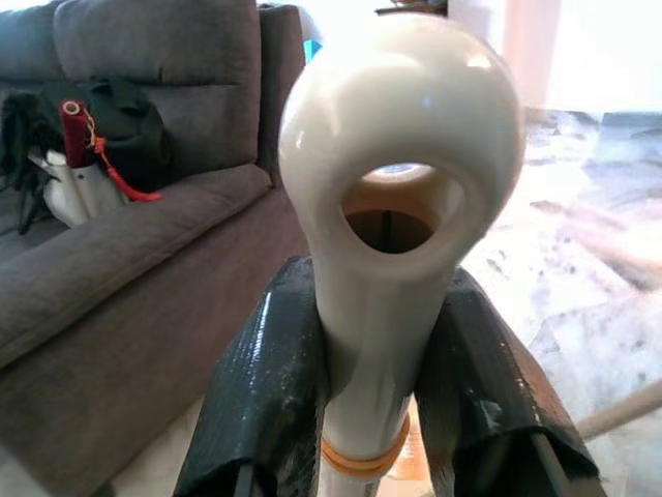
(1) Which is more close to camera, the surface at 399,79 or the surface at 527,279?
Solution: the surface at 399,79
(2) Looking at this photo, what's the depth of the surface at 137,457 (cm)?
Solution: roughly 86.8 cm
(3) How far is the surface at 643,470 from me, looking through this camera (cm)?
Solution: roughly 79.1 cm
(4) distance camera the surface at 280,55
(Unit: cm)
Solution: roughly 91.1 cm
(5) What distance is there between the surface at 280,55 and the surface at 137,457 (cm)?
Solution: roughly 89.9 cm
